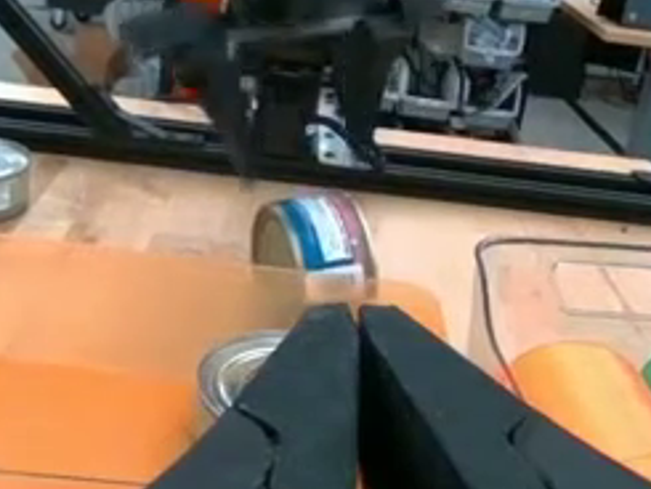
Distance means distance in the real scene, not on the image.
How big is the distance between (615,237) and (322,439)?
0.691 meters

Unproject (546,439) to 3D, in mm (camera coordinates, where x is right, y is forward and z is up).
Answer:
(17, 72, -15)

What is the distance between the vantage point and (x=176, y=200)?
2.139 ft

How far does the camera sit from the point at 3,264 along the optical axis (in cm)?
43.6

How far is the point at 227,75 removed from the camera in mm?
438

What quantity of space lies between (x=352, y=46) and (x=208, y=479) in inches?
16.25

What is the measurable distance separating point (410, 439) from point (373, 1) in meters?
0.374

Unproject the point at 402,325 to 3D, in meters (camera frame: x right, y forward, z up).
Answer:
(0.008, 0.098, -0.009)

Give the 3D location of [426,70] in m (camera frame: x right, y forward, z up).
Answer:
(0.284, 2.468, 0.500)

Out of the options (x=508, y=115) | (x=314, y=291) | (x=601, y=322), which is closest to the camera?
(x=314, y=291)

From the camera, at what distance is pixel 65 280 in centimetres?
44.8

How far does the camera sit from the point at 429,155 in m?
0.769

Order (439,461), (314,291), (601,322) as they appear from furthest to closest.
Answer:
(601,322) → (314,291) → (439,461)

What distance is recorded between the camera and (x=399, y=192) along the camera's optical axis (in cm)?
73.9

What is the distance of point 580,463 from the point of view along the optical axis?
6.8 cm

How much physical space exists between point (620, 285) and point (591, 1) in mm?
1848

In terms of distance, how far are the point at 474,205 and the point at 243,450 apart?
2.239 feet

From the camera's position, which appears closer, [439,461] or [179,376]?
[439,461]

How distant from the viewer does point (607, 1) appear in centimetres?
216.3

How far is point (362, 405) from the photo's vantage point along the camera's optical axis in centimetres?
9.1

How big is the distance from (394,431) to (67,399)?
0.364 metres

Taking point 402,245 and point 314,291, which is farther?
point 402,245
